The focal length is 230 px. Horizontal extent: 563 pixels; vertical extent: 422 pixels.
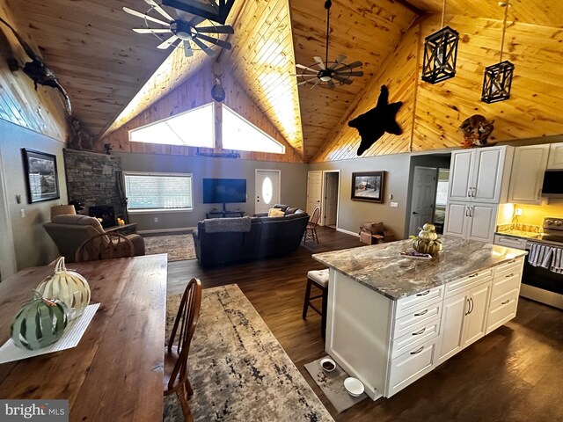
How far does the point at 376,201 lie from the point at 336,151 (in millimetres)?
2200

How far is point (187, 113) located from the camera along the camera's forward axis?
682 cm

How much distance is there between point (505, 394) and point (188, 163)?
7.53m

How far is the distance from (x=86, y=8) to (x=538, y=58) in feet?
20.1

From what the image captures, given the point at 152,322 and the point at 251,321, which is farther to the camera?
the point at 251,321

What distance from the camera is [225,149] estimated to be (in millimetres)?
7391

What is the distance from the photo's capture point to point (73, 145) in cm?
497

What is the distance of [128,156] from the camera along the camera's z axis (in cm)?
624

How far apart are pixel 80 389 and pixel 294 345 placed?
181 centimetres

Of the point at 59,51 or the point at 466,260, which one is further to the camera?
the point at 59,51

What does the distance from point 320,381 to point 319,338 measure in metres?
0.52

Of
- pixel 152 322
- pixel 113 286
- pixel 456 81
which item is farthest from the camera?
pixel 456 81

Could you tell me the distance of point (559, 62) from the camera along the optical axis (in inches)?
117

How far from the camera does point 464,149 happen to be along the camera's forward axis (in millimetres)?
3947

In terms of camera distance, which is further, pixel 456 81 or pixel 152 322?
pixel 456 81

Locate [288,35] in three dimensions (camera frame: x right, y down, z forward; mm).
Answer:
(146, -3427, 4422)

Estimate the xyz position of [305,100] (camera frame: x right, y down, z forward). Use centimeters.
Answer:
(62, -283, 580)

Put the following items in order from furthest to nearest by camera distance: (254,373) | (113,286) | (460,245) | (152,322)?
(460,245)
(254,373)
(113,286)
(152,322)

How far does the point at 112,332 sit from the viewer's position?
3.59 ft

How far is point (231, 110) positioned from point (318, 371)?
7285 millimetres

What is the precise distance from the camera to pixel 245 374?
1859 millimetres

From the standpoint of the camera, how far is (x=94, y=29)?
3.22 meters

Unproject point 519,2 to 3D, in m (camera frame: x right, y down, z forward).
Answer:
(2.97, -2.61, 2.83)
